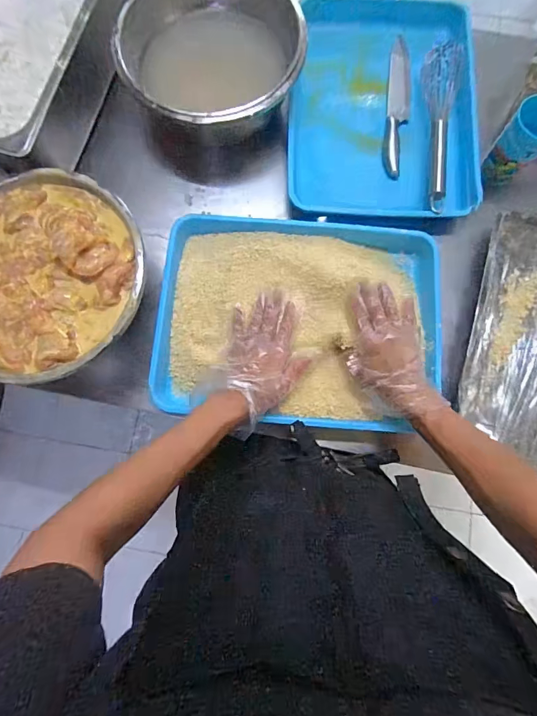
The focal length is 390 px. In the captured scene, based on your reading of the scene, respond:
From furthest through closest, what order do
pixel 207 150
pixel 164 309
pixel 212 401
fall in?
pixel 207 150, pixel 164 309, pixel 212 401

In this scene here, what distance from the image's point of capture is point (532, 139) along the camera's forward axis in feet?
1.757

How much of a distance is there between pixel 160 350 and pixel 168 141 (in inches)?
13.61

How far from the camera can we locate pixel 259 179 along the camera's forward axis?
2.086ft

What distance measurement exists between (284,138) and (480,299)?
0.392m

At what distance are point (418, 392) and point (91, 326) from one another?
0.427m

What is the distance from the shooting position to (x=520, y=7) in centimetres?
175.6

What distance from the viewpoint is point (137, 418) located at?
56.32 inches

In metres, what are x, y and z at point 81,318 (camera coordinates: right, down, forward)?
(-0.243, -0.052, 0.502)

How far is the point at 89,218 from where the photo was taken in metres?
0.514

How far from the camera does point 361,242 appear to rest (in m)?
0.608

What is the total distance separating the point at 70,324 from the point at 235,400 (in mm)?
234

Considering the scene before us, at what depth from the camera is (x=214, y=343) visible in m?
0.558

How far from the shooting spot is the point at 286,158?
61.0 centimetres

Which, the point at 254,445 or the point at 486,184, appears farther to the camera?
the point at 486,184

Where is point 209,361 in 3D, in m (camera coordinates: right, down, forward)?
(-0.084, 0.003, 0.552)

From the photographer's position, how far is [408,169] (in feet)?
2.040

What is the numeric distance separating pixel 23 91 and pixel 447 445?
0.860 m

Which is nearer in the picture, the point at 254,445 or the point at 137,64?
the point at 254,445

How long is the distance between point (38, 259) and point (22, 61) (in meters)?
0.454

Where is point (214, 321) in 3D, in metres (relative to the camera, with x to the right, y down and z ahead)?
(-0.081, -0.055, 0.572)

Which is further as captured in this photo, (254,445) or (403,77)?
(403,77)

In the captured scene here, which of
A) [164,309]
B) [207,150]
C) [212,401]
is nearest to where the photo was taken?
[212,401]
